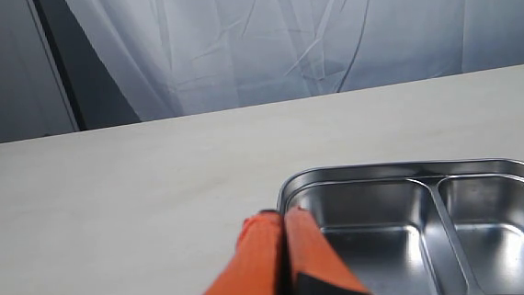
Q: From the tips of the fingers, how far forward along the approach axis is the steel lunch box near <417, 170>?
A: ~26.1 centimeters
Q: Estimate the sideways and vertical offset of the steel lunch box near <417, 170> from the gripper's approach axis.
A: right: 12.2 centimeters and down: 10.8 centimeters
